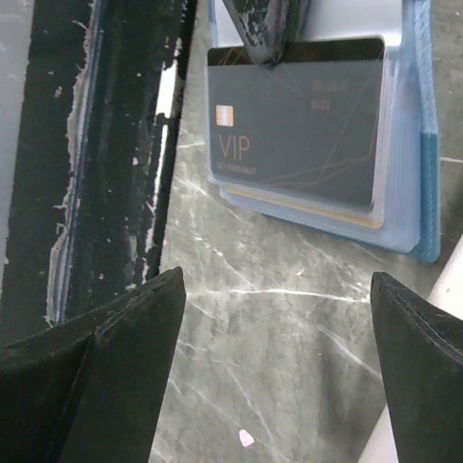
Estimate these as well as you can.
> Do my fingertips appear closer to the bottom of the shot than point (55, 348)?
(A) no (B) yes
(A) no
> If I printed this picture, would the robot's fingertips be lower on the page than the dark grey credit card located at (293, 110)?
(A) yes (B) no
(A) yes
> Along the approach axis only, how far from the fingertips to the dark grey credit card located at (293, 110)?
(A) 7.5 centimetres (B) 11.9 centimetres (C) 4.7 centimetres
(C) 4.7 centimetres
